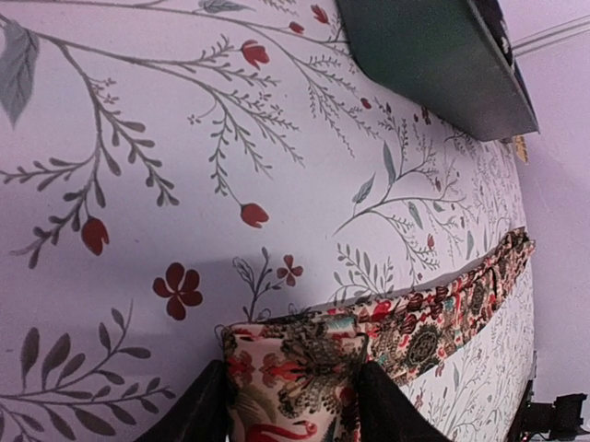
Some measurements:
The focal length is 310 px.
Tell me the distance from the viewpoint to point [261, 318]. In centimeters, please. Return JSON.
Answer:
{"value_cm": 11.0}
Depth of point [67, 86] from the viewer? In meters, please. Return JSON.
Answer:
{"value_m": 0.076}
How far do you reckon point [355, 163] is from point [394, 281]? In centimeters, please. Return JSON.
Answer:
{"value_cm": 6.9}
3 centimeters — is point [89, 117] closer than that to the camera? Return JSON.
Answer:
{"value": false}
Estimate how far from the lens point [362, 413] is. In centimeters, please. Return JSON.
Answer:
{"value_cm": 8.4}
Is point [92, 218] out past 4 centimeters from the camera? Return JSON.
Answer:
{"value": true}
